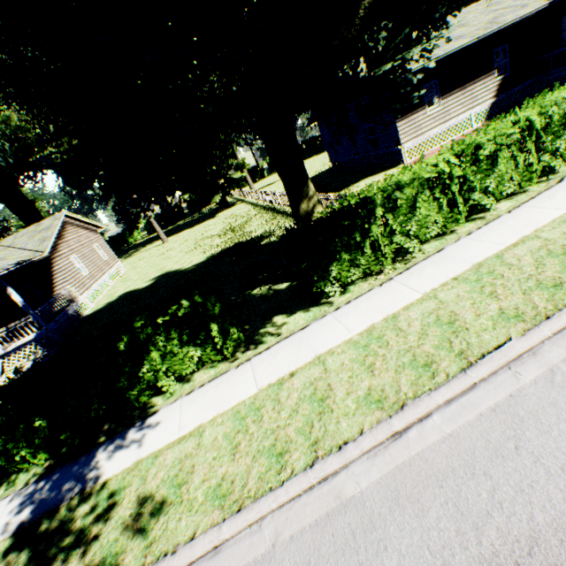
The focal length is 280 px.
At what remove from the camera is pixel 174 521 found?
4098 mm

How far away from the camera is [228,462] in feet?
14.9

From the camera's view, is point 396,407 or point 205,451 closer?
point 396,407

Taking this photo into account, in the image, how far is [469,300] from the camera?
5.36 meters

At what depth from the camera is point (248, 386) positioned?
5.93m

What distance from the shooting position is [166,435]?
5.70 meters

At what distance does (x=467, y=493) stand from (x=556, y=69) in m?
24.6

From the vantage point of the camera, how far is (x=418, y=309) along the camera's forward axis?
225 inches

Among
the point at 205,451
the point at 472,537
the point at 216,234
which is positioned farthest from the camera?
the point at 216,234

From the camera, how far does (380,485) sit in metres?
3.50

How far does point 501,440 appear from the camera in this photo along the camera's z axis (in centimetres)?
337

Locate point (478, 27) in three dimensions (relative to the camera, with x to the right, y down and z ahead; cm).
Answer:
(1097, -1429, 1585)

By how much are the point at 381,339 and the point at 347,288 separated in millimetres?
2502

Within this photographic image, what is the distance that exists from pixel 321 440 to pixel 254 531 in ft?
4.56

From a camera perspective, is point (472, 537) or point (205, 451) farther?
point (205, 451)

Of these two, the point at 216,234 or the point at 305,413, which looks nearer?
the point at 305,413

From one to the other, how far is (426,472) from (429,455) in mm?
211

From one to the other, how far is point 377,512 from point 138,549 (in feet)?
11.1

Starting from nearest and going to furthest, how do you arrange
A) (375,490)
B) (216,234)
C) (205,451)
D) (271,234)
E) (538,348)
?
(375,490) → (538,348) → (205,451) → (271,234) → (216,234)

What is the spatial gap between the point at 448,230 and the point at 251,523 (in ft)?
27.1

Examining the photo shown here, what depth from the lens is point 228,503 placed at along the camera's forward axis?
3988 mm

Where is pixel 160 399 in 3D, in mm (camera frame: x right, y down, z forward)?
(-3045, 2891, 7035)

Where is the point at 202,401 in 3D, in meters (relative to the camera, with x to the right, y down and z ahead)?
(-1.73, 2.57, 6.11)
